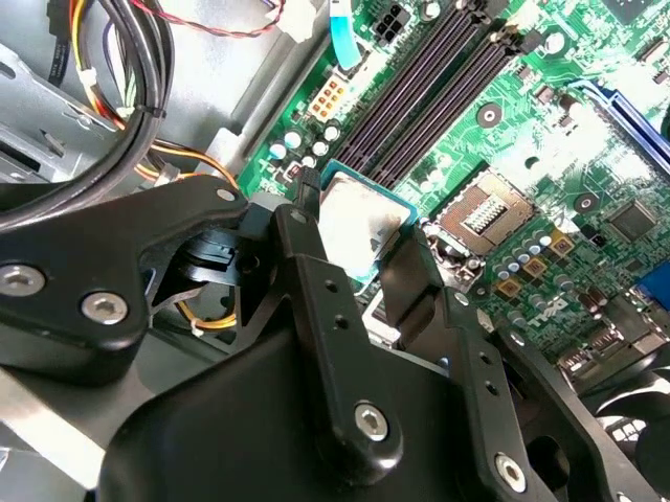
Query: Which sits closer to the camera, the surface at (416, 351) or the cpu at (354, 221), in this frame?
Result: Going with the surface at (416, 351).
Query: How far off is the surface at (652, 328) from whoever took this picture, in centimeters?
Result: That's 22.2 centimeters.
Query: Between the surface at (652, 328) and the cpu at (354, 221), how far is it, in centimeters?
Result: I get 18.9 centimeters.
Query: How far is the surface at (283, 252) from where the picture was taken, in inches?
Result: The camera is 3.9 inches from the surface at (283, 252).
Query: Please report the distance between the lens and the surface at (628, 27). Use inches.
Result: 6.9 inches.
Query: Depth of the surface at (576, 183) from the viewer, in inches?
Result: It's 8.4 inches away.
